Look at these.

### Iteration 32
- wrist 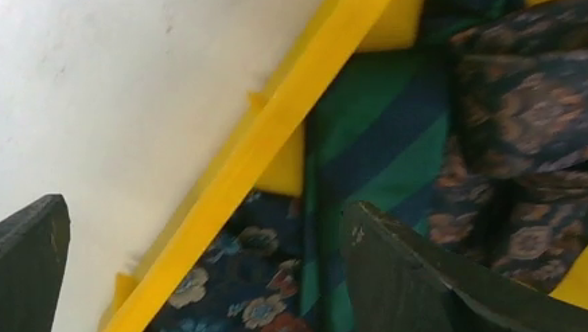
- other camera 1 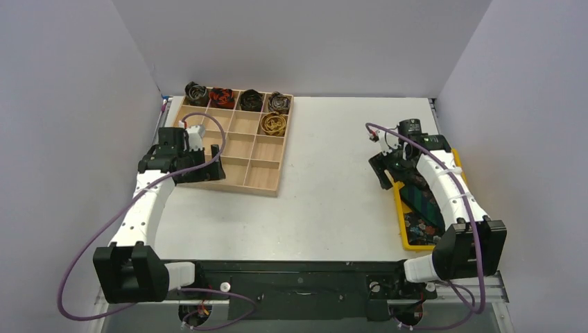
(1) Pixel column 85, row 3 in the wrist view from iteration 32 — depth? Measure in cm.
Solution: ~24.1 centimeters

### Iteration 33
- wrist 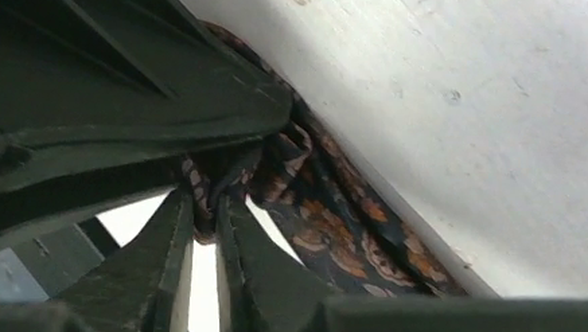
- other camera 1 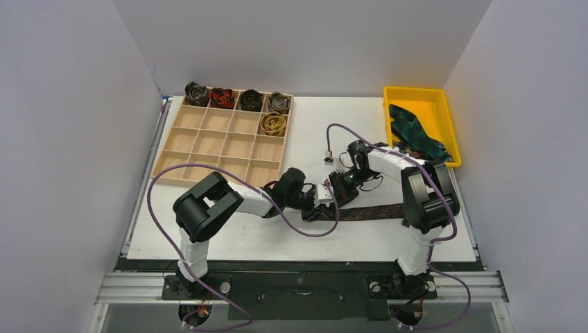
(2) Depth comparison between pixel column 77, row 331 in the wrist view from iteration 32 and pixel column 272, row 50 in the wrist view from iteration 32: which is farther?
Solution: pixel column 77, row 331 in the wrist view from iteration 32
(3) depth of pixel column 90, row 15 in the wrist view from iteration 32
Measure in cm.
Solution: ~24.4 centimeters
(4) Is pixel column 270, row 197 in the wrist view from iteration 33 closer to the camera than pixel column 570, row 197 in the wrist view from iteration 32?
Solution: yes
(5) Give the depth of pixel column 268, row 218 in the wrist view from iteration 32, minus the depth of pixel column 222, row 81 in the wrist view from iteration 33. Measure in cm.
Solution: 16.4 centimeters
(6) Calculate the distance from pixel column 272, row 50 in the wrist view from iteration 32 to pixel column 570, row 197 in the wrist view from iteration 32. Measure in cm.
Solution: ~15.3 centimeters
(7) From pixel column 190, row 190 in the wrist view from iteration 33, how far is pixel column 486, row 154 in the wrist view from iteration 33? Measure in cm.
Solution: ~7.0 centimeters
